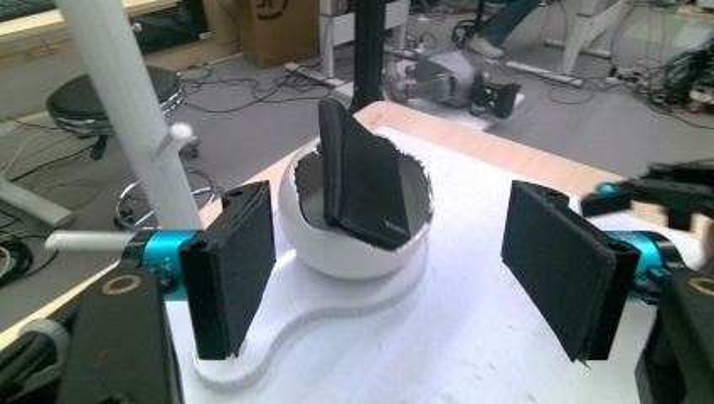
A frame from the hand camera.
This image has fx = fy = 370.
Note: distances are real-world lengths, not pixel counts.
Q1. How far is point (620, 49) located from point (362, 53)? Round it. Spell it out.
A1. Eight feet

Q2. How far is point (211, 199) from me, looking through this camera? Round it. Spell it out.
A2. Four feet

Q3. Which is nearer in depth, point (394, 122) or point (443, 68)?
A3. Point (394, 122)

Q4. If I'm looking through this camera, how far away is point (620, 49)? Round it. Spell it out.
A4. Eight feet

